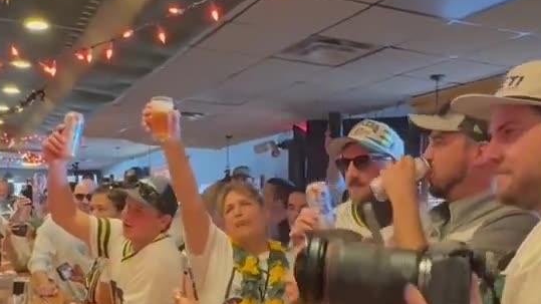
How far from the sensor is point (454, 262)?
86cm

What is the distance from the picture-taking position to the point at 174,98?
260 inches

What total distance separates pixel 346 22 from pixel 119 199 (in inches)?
71.1

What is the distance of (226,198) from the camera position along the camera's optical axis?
2134mm

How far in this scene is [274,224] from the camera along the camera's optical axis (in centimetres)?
417

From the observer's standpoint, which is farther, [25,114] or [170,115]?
[25,114]

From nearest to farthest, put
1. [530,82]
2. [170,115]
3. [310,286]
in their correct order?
1. [310,286]
2. [530,82]
3. [170,115]

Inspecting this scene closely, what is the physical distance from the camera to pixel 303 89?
6.15m

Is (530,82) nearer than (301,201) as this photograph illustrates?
Yes

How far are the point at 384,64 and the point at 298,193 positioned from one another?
4.13ft

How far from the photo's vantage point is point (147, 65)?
5.24 metres

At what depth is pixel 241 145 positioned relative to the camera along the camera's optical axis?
36.8 feet

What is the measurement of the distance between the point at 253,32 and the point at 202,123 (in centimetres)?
401

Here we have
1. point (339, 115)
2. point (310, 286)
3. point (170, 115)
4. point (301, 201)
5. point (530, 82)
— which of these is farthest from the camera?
point (339, 115)

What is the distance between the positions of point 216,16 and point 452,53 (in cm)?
186

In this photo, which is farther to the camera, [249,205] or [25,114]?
[25,114]

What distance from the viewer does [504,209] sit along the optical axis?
1.65 meters

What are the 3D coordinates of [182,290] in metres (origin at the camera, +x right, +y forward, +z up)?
(-0.26, 1.77, -0.40)

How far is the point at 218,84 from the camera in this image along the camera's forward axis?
5.92m

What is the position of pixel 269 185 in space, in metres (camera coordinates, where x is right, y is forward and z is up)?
(-0.02, 4.38, -0.24)

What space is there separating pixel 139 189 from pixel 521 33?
9.86 ft

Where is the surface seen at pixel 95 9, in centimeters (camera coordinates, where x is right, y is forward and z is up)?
(-115, 417, 91)

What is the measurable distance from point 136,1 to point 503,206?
109 inches
